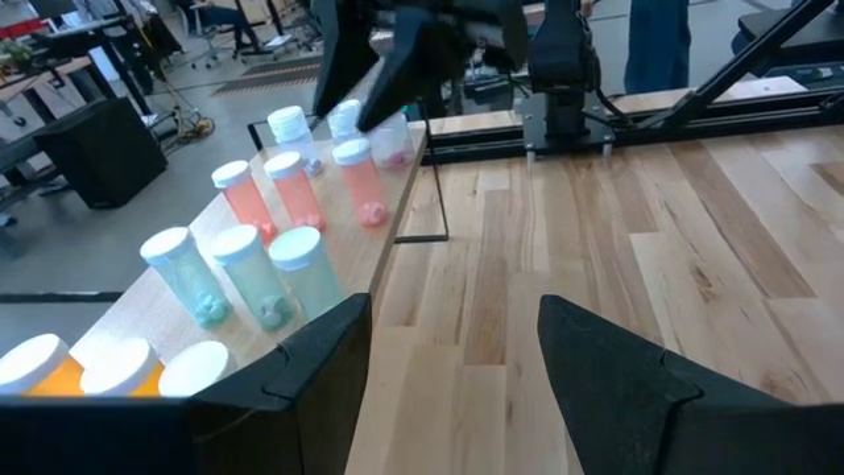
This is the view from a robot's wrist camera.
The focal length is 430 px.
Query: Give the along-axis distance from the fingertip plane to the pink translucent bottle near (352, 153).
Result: That'd be 20.6 centimetres.
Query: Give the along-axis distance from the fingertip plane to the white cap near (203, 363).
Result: That'd be 4.0 centimetres.
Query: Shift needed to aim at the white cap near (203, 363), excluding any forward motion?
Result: That's 9.5 centimetres left and 4.4 centimetres down.
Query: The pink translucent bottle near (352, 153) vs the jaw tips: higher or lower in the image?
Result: In the image, the pink translucent bottle near (352, 153) appears higher than the jaw tips.
